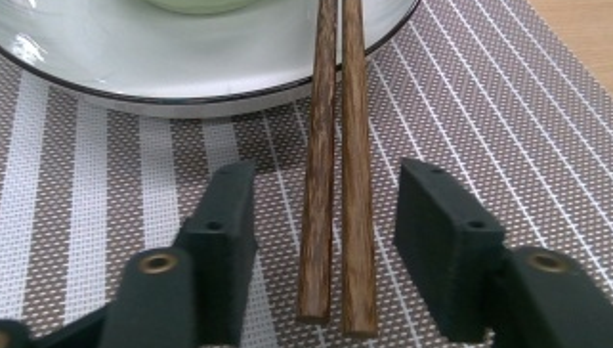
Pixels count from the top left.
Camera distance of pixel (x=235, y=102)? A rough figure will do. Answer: Estimated at 12 centimeters.
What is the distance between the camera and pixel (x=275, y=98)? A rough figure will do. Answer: That's 12 centimeters.
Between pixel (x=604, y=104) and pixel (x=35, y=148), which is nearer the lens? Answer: Pixel (x=35, y=148) is closer to the camera.
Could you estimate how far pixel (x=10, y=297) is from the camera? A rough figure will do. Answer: 11 centimeters or so.
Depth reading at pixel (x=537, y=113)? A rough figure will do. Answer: Maybe 17 centimeters.
